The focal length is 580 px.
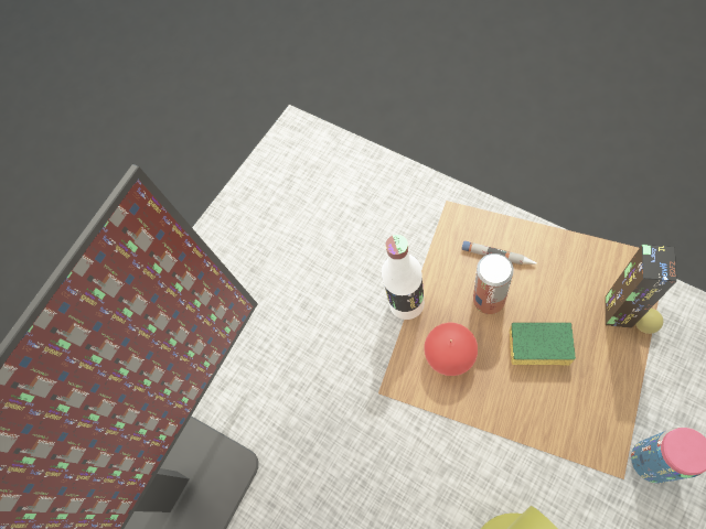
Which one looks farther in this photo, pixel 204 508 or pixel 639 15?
pixel 639 15

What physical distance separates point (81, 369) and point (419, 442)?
1.719 ft

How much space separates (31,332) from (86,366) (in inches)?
3.63

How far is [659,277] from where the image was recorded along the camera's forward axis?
740 mm

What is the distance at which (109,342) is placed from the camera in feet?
1.936

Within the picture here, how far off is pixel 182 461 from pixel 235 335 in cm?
25.1

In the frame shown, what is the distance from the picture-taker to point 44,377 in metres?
0.526

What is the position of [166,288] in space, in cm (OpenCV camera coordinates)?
(-20.8, 2.6, 64.2)

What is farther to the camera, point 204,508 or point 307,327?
point 307,327

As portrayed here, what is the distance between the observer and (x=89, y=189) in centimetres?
215.4

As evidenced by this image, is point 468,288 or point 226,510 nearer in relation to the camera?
point 226,510

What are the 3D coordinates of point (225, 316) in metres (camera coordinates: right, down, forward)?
(-0.175, 0.072, 0.792)

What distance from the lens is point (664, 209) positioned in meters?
1.790

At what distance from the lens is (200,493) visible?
901 millimetres

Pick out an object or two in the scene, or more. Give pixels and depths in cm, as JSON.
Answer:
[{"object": "marker", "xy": [487, 249], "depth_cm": 98.6}, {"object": "can", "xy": [492, 283], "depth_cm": 83.9}, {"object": "box", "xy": [640, 285], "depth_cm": 76.5}, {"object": "bottle", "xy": [403, 279], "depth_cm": 83.3}]

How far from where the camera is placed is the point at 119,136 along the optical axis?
223.8 centimetres

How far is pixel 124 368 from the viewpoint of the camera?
0.629m

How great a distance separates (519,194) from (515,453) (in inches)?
46.40
